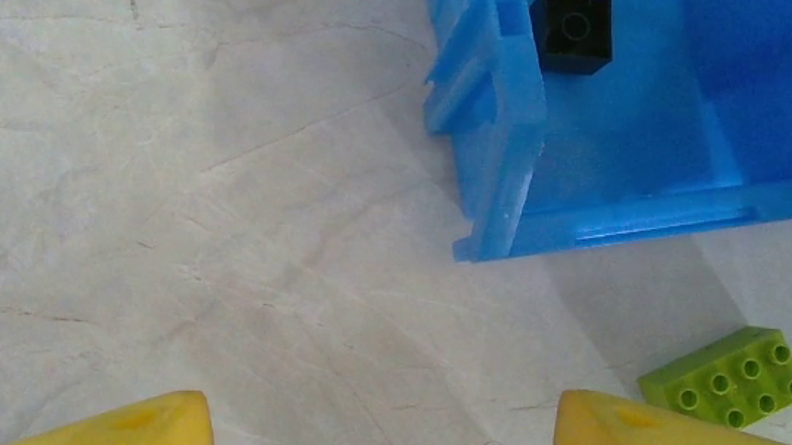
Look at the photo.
<question>If a hand at the photo's centre reaches for the small black cube brick at (570, 19), does it go right or left?</question>
<answer>Right</answer>
<question>Which direction, right or left from the camera's perspective, does the green lego at (733, 382) travel if someone pushes it directly away from the small black cube brick at (570, 19)?</question>
<answer>Right</answer>
<question>Were the green lego at (733, 382) moved across to the gripper's other side, would it appear left of the gripper in the image?</question>
<answer>Yes</answer>
